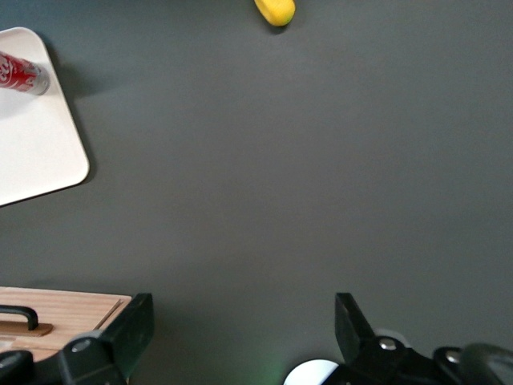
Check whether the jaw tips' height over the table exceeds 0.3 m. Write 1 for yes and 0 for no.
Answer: 1
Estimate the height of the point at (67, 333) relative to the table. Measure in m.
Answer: It's 0.122 m up.
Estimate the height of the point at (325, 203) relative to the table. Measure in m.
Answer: It's 0.000 m up.
